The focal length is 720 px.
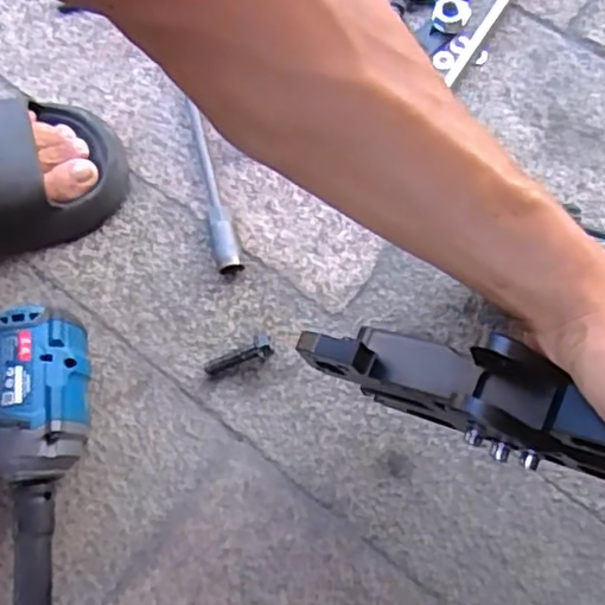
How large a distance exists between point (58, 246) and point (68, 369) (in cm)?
11.8

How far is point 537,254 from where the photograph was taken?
277 mm

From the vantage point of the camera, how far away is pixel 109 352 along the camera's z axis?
514mm

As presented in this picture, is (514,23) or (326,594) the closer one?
(326,594)

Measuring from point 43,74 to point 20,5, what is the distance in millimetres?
71

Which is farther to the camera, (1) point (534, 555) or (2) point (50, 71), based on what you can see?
(2) point (50, 71)

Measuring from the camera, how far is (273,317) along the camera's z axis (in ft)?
1.67

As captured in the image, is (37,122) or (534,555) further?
(37,122)

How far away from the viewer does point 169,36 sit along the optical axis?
26.2cm

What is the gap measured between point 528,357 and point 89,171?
356mm

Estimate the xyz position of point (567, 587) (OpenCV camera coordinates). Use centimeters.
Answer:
(16.4, 17.3, 44.0)

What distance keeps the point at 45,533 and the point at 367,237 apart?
0.28m

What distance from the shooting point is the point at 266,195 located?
534 mm

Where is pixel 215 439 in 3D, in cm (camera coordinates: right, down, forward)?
(-5.6, 8.9, 49.1)

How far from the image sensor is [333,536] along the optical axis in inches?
18.26

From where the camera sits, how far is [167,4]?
24.9 cm

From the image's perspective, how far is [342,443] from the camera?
0.48m

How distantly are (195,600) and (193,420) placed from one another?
11.0cm

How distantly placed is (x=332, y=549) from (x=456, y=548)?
0.253 feet

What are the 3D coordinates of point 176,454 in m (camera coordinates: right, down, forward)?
(-0.081, 0.099, 0.492)

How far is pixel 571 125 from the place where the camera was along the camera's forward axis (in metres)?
0.52
